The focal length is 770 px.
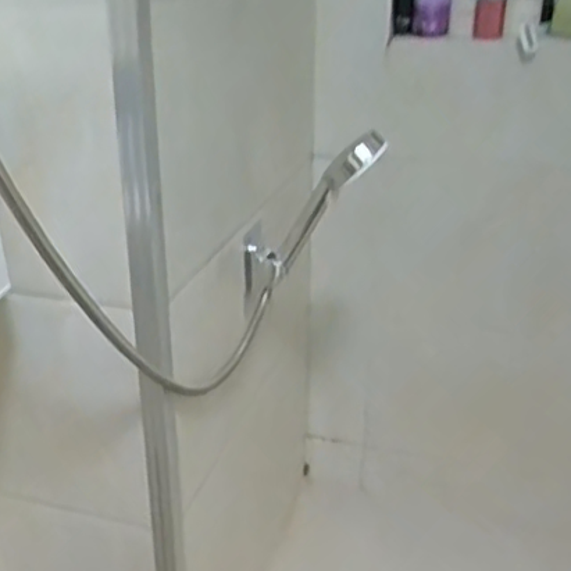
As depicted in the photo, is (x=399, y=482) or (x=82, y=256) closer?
(x=82, y=256)

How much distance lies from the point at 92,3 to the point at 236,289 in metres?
0.49

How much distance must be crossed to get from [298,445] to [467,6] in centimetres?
96.5

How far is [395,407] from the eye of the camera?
1.67 meters

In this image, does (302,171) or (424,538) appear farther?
(424,538)

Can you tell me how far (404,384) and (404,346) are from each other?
97 mm

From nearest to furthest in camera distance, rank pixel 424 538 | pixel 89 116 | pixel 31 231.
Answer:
pixel 31 231 < pixel 89 116 < pixel 424 538

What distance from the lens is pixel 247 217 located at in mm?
1107

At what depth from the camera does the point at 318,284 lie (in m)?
1.59

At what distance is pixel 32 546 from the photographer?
1.04 metres

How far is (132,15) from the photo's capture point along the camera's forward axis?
2.366 ft

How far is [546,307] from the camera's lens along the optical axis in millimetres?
1420

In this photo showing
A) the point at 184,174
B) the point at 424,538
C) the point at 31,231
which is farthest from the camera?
the point at 424,538

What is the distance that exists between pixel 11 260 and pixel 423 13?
982mm

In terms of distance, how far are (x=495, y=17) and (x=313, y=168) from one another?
0.42 m

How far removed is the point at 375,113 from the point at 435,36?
0.20 metres

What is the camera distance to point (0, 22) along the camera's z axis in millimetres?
709

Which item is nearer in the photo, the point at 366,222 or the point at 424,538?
the point at 366,222

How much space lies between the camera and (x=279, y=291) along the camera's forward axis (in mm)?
1615

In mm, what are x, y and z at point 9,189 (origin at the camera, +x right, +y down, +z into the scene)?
(-216, -75, 589)

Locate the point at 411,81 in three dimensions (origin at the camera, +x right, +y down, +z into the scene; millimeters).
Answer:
(222, -362, 1414)

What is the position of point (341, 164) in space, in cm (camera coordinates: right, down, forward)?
(7.4, -16.4, 107.2)

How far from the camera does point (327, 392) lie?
1.69 metres
